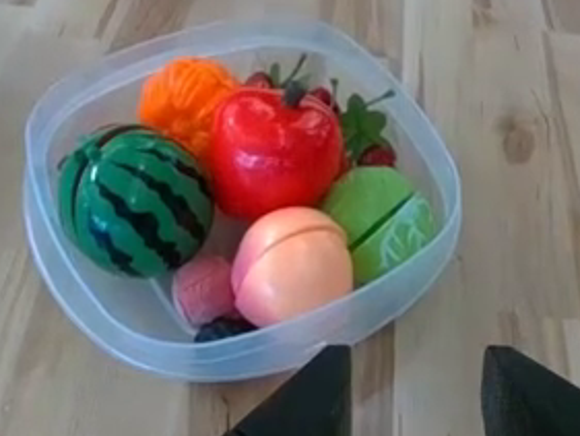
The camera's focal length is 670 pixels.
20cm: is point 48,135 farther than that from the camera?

Yes.

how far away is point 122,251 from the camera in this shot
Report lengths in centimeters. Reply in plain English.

In this image, the depth of point 122,251 is roughly 26.9cm.

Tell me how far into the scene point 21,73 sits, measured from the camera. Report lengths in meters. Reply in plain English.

The z-distance from the camera to point 21,73 is 0.387m.

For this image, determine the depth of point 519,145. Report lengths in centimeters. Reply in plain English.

From the lens, point 519,145 is about 35.6cm away.

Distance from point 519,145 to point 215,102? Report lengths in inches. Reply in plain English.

Point 215,102 and point 519,145 sit about 6.5in from each other.

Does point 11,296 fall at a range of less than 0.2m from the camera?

No.

